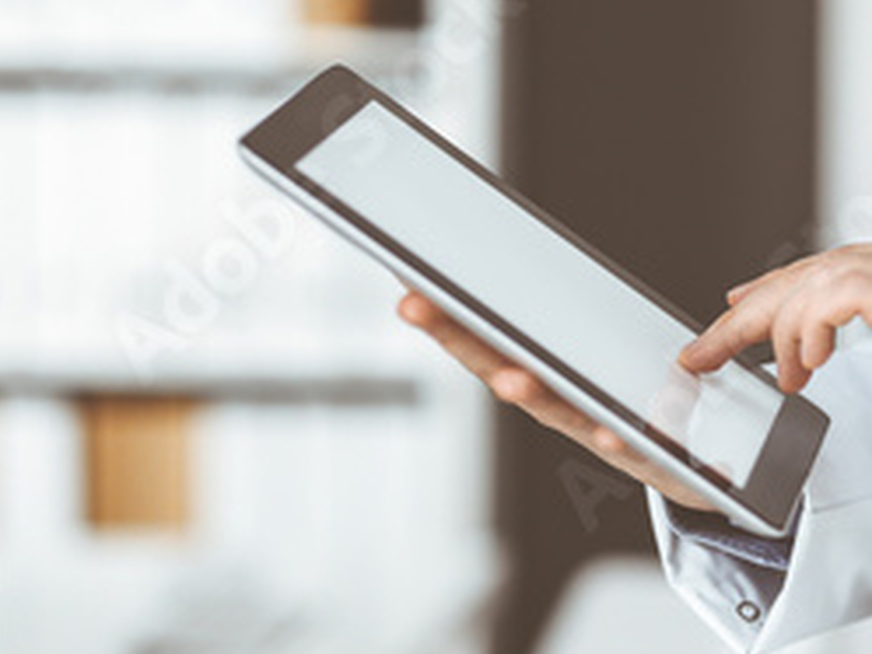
In this image, the depth of the tablet computer is roughly 1040 mm.
The overall length of the tablet computer works out to 242 mm.
